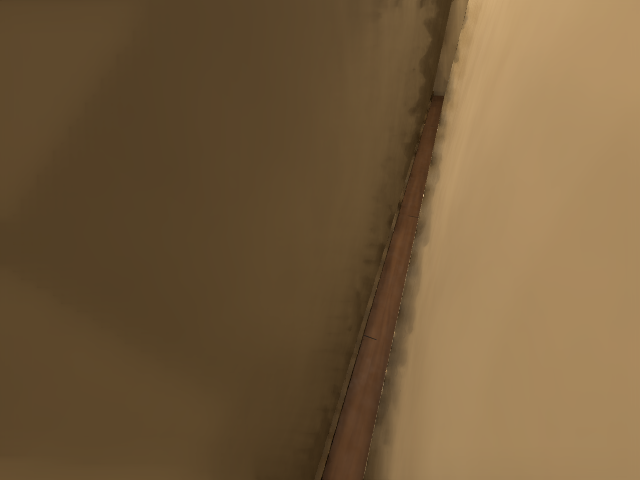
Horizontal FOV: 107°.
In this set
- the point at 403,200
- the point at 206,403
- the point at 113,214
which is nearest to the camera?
the point at 113,214

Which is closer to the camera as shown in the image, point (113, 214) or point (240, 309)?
point (113, 214)

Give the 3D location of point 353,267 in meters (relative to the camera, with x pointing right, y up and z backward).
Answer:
(0.083, -0.068, -0.591)

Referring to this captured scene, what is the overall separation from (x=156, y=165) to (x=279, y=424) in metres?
0.37

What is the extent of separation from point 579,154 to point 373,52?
370 mm

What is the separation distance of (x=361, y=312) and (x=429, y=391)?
0.82 m

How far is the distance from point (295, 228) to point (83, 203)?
168 millimetres

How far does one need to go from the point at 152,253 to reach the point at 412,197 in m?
1.83

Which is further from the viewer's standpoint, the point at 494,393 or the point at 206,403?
the point at 206,403

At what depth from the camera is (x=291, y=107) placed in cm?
18.6

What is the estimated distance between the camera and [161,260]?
0.11m

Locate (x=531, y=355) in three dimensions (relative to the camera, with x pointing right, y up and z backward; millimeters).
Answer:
(68, -37, -77)

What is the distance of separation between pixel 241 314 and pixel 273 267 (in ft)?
0.16

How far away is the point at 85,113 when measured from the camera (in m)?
0.08

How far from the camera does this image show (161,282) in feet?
0.38

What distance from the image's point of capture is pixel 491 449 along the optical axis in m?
0.09

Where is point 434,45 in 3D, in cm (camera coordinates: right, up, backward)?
(71.7, 121.8, -149.7)

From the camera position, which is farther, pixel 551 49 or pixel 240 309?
pixel 240 309

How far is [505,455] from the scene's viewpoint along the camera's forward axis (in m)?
0.08

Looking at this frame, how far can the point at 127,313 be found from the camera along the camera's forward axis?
10.4 centimetres

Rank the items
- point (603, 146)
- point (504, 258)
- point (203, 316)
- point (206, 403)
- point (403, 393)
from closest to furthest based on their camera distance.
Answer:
point (603, 146) → point (504, 258) → point (203, 316) → point (206, 403) → point (403, 393)

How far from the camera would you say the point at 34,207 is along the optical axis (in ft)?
0.24

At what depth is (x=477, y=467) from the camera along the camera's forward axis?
94 mm
